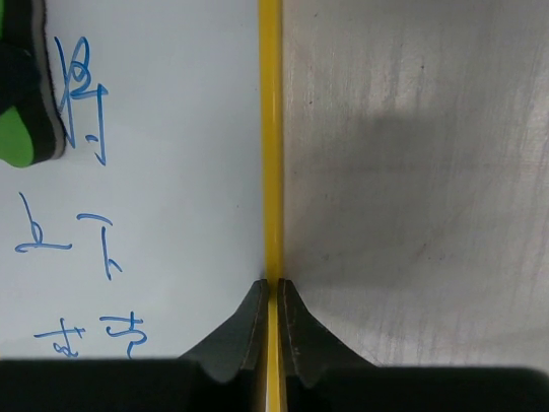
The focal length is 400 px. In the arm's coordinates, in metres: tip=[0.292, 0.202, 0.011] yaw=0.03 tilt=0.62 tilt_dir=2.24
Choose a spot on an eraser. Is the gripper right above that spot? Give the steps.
Eraser: at (11, 127)
Where the gripper would land: (279, 283)
Offset right in the image ≈ -0.094 m
Offset up in the image ≈ 0.059 m
Image right, in the arm's axes = (cos(yaw), sin(yaw)) = (cos(0.03), sin(0.03)) = (1.000, 0.030)
Image up, in the arm's axes = (-sin(yaw), cos(yaw)) = (-0.030, 1.000)
Move = offset right * image right + offset up * image up = -0.094 * (1.000, 0.030) + 0.059 * (-0.030, 1.000) = (-0.096, 0.056) m
New position = tip + move = (0.292, 0.202) + (-0.096, 0.056) = (0.196, 0.258) m
Distance to move = sqrt((-0.096)^2 + 0.056^2) = 0.111 m
Lined up (within 0.02 m)? 0.111 >= 0.02, so no
